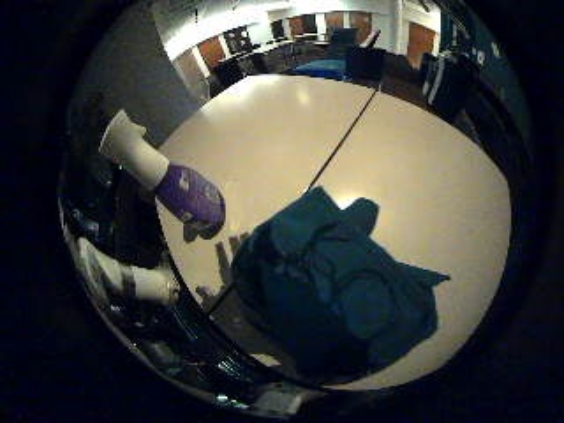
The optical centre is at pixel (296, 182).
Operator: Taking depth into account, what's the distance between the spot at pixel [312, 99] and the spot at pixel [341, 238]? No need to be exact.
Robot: Best guess: 44 cm.
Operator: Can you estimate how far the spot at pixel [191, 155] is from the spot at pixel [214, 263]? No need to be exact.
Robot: approx 38 cm
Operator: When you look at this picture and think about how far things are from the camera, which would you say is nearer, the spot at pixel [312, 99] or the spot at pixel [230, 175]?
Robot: Looks like the spot at pixel [230, 175].
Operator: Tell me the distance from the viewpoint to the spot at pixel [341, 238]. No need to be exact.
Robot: 15 cm.
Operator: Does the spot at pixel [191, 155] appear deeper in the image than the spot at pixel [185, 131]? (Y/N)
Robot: N.
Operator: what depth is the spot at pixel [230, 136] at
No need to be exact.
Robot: Maybe 39 cm.
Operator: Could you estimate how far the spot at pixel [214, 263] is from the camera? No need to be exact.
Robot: Its depth is about 20 cm.
